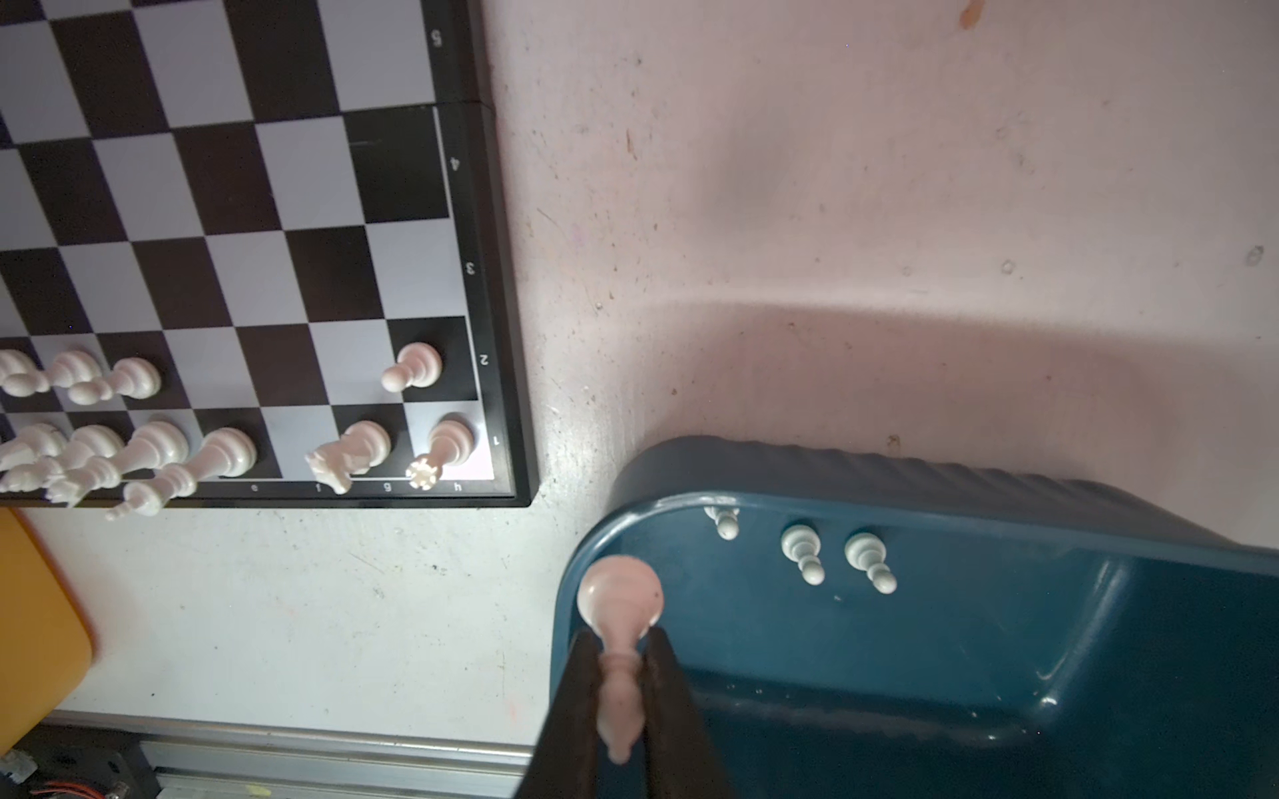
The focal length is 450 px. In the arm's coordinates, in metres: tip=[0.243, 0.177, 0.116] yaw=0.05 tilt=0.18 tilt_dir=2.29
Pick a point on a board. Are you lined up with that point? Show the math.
Board: at (228, 228)
Going straight down, the gripper lands at: (625, 536)
Gap right in the picture ≈ -0.149 m
Gap up in the picture ≈ 0.081 m
Picture right, in the arm's axes = (cos(yaw), sin(yaw)) = (cos(0.05), sin(0.05)) = (0.999, 0.050)
Picture up, in the arm's axes = (-sin(yaw), cos(yaw)) = (-0.050, 0.999)
Move = gap right × picture right + gap up × picture up = -0.149 × (0.999, 0.050) + 0.081 × (-0.050, 0.999) = (-0.153, 0.073) m
Target = tip + move = (0.243, 0.177) + (-0.153, 0.073) = (0.090, 0.250) m
Distance to move = √((-0.153)² + 0.073²) = 0.170 m
Lined up (within 0.02 m)? 0.170 ≥ 0.02, so no
